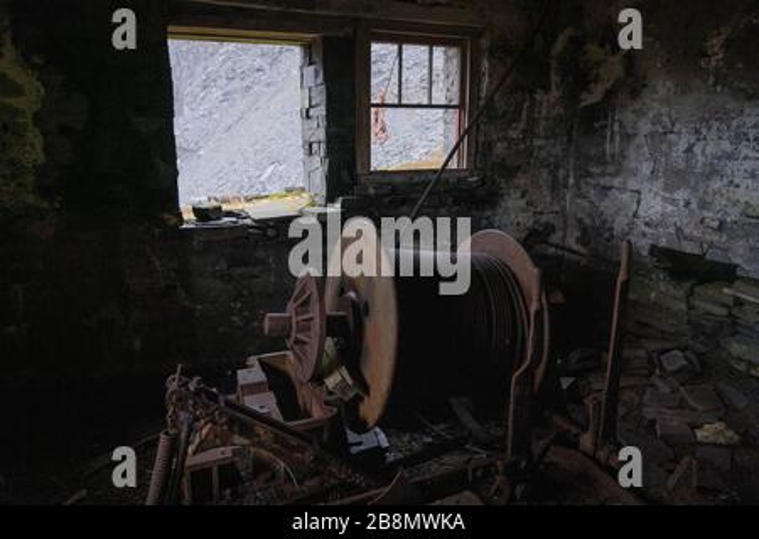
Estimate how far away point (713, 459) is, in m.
3.80
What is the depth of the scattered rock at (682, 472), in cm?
296.9
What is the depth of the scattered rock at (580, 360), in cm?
514.8
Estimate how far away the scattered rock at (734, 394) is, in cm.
448.8
